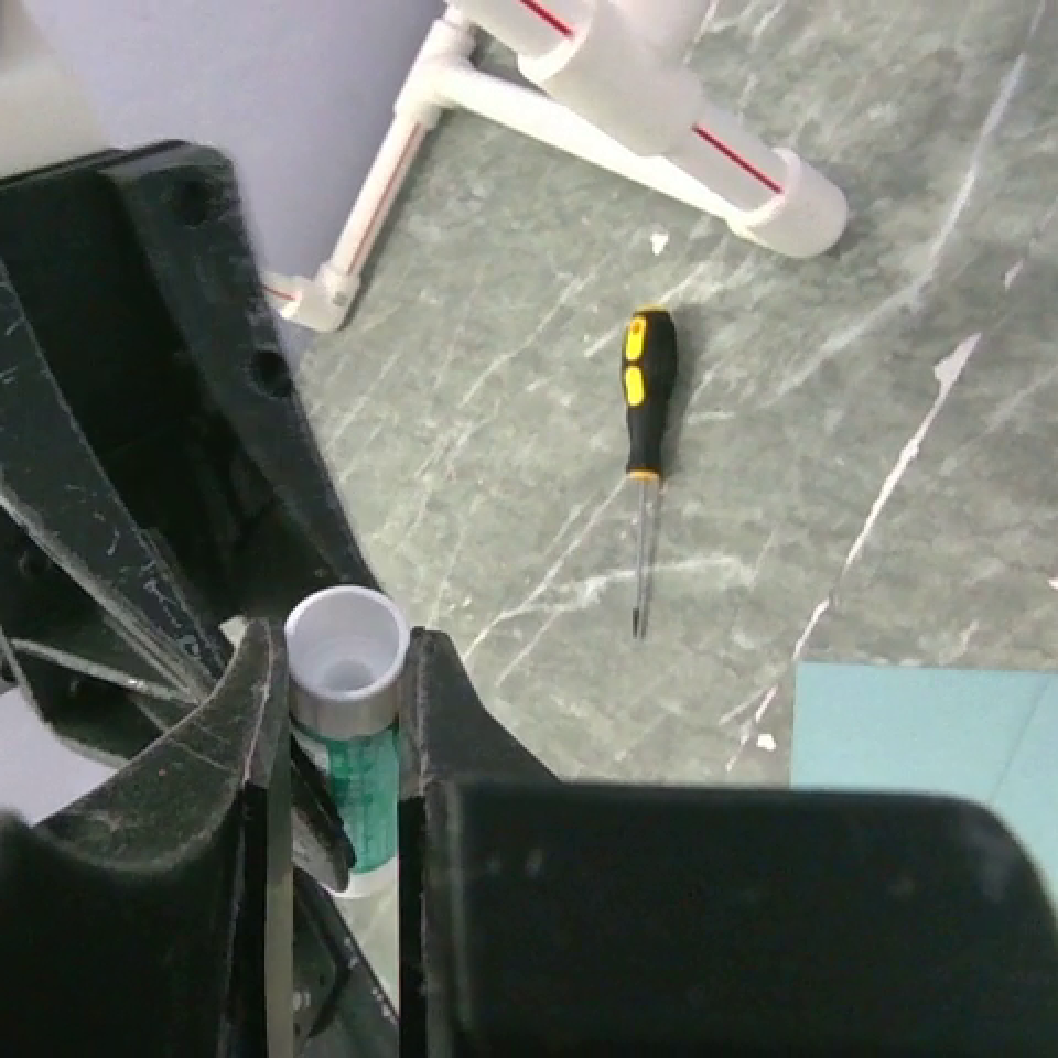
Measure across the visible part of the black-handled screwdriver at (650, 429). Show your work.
Physical size ≈ 13.7 cm
Edges: (650, 307), (650, 594)
Size in the image = 594 − 307 = 287 px
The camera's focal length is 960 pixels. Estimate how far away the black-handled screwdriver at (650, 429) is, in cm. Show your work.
Distance from the camera = focal length × physical size / size in the image = 960 × 13.7 / 287 = 45.8 cm
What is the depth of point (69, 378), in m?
0.164
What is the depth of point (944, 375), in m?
0.364
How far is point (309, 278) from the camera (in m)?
0.782
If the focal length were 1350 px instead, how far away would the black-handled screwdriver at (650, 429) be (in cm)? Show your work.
Distance from the camera = focal length × physical size / size in the image = 1350 × 13.7 / 287 = 64.4 cm
